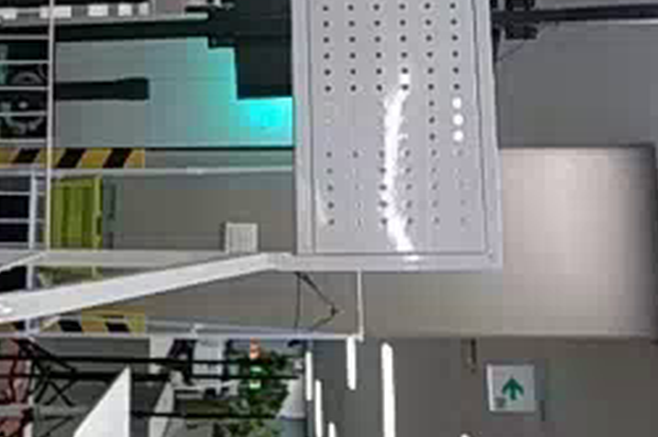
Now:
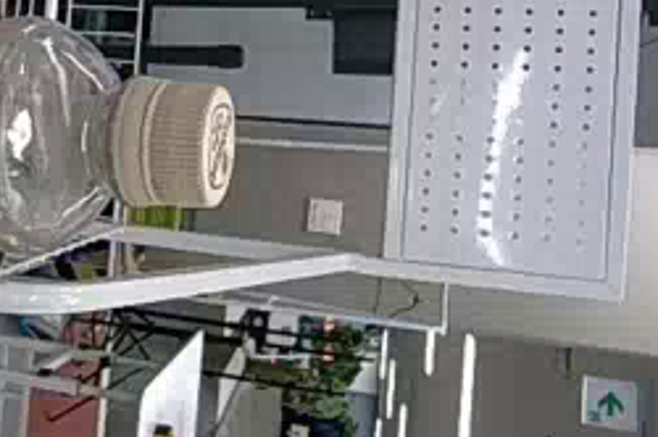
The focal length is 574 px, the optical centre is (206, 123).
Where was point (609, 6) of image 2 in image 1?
[466, 19]
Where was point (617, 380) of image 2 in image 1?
[516, 364]
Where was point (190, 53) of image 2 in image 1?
[96, 88]
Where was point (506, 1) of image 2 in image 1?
[383, 15]
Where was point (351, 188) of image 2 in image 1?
[262, 208]
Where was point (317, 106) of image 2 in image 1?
[224, 132]
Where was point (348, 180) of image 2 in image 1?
[260, 201]
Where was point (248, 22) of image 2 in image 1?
[153, 54]
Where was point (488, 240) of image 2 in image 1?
[388, 228]
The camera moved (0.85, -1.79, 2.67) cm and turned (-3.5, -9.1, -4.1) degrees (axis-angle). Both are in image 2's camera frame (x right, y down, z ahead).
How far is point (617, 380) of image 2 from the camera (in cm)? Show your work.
Match in image 1: (516, 364)
Lens distortion: small
Corrected for the turn = (516, 364) rotated by (3.5, 9.1, 4.1) degrees = (616, 373)
Disparity in y = 373 − 380 = -7 px, too small to triangulate
Depth ≈ 256.7 cm
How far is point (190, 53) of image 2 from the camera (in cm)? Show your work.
Match in image 1: (96, 88)
Lens distortion: small
Corrected for the turn = (96, 88) rotated by (3.5, 9.1, 4.1) degrees = (192, 49)
Disparity in y = 49 − 53 = -4 px, too small to triangulate
Depth ≈ 176.5 cm
